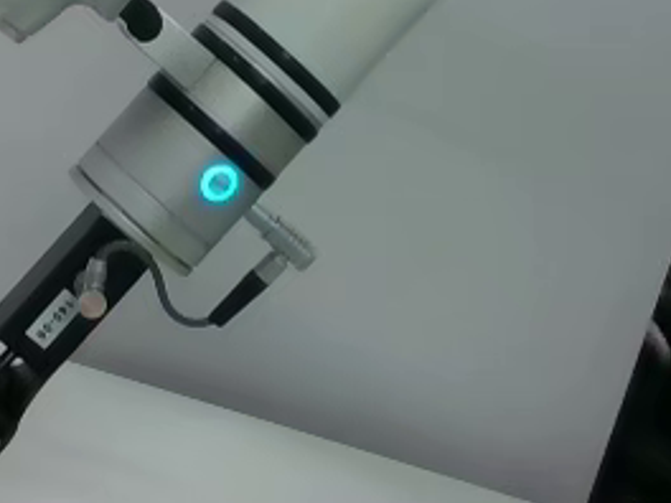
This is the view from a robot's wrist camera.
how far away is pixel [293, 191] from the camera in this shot 79.3 centimeters
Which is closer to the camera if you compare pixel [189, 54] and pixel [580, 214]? pixel [189, 54]
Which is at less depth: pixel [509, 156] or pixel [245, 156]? pixel [245, 156]
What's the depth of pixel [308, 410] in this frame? 82.1 centimeters
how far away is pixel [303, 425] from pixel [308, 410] 0.8 centimeters
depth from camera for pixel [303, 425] 82.2 centimeters
